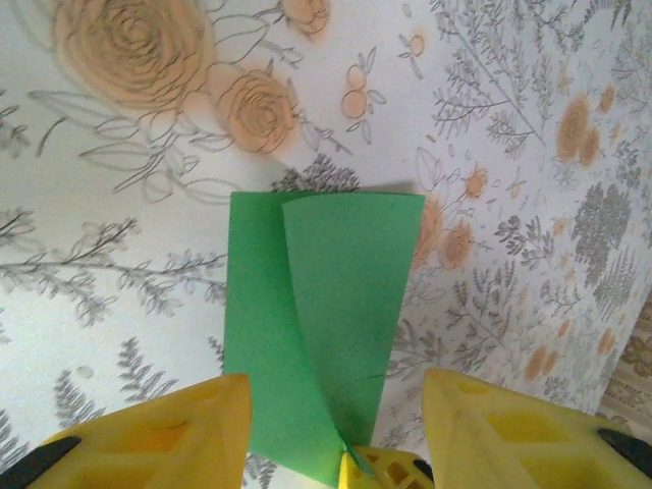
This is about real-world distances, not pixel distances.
how far between point (125,433) and point (552,277) Answer: 36.0 centimeters
depth of point (325,147) relative to point (175,226), how much more Answer: 2.7 centimeters
Could you estimate how far point (125,433) is from the camera? Answer: 6.8 centimeters
whats closer to the camera point (83,417) or point (552,277) Answer: point (83,417)
Point (568,323) is how far from the camera? Answer: 40.9 centimeters
What's the distance from my viewpoint to point (413,250)? Answer: 20.4 centimeters
